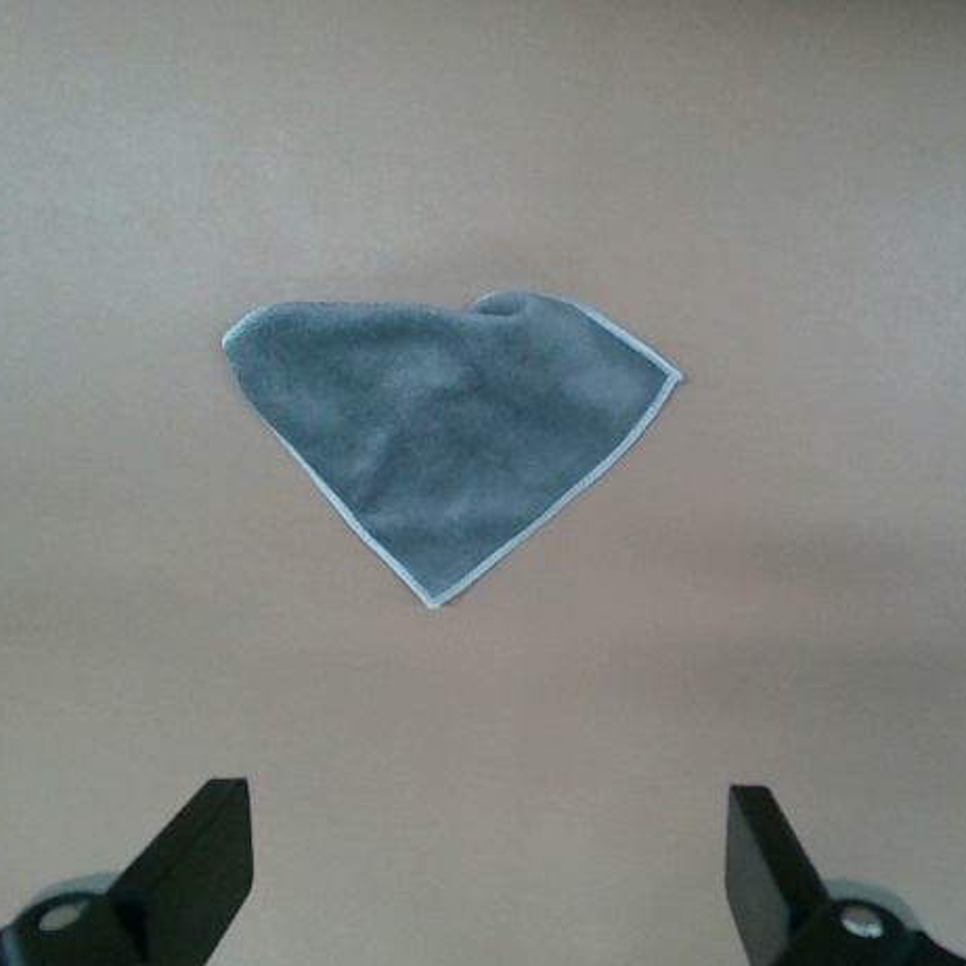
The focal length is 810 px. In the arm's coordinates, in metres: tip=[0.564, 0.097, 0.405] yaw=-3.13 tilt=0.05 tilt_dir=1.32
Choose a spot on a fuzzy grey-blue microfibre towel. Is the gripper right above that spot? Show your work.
Fuzzy grey-blue microfibre towel: at (449, 428)
Spot straight below the gripper: (536, 494)
Offset right in the image ≈ -0.058 m
Offset up in the image ≈ 0.047 m
Image right, in the arm's axes = (cos(yaw), sin(yaw)) = (cos(-3.13), sin(-3.13)) = (-1.000, -0.012)
Image up, in the arm's axes = (-sin(yaw), cos(yaw)) = (0.012, -1.000)
Move = offset right × image right + offset up × image up = -0.058 × (-1.000, -0.012) + 0.047 × (0.012, -1.000) = (0.059, -0.046) m
Target = tip + move = (0.564, 0.097) + (0.059, -0.046) = (0.623, 0.051) m
Length of the move = √(0.059² + (-0.046)²) = 0.075 m
Lined up (within 0.02 m)? 0.075 ≥ 0.02, so no
